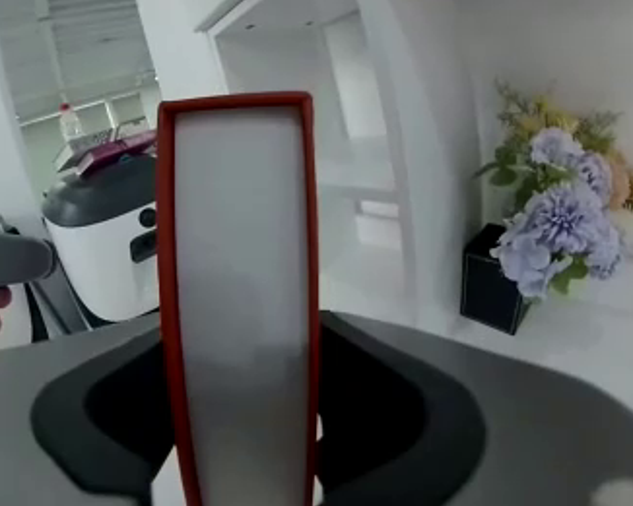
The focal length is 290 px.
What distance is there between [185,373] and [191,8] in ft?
1.549

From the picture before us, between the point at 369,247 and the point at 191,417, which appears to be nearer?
the point at 191,417

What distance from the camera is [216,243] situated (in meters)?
0.067

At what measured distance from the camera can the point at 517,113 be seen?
32.3 centimetres

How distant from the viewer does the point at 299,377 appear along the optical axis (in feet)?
0.268

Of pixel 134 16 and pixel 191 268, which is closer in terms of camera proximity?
pixel 191 268

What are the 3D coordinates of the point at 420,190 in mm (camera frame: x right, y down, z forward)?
(104, -58, 285)

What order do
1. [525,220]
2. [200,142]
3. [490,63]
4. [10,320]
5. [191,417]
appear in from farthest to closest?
[10,320] > [490,63] > [525,220] > [191,417] > [200,142]

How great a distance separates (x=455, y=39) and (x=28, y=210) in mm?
1589

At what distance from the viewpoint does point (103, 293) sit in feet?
2.196

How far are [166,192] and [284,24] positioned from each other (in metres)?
0.467

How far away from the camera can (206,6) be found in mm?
284

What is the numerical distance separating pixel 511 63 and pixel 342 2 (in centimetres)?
25.7

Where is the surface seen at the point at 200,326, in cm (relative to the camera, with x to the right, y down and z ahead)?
(-2.9, 2.0, 7.3)

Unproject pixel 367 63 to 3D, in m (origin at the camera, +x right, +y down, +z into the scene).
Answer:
(0.102, -0.328, 0.448)

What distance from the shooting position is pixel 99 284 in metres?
0.659

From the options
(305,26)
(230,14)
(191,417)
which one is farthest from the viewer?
(305,26)

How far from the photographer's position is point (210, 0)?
0.899 feet

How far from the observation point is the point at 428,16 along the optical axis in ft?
0.803

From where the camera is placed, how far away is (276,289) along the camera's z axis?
0.239 ft

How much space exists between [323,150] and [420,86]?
10.99 inches

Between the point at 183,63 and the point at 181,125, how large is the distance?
3.765 feet

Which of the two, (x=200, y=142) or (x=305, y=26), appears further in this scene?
(x=305, y=26)
